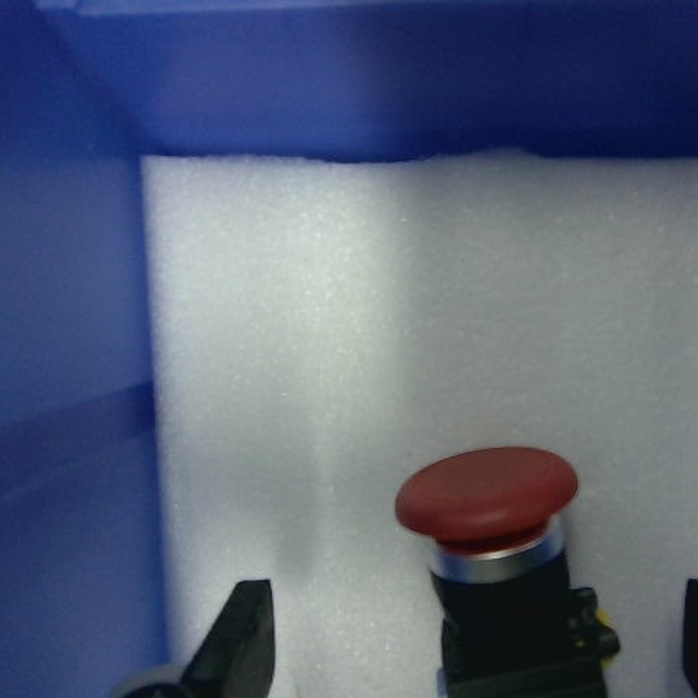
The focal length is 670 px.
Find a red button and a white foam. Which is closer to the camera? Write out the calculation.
Red button: at (492, 498), depth ≈ 13.0 cm
White foam: at (663, 323), depth ≈ 15.9 cm
Comparison: 13.0 < 15.9
Closer: red button
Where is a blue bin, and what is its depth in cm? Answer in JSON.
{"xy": [82, 86], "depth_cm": 13.2}
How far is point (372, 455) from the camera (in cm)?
16.3
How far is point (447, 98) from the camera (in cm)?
14.2
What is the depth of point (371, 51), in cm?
13.0
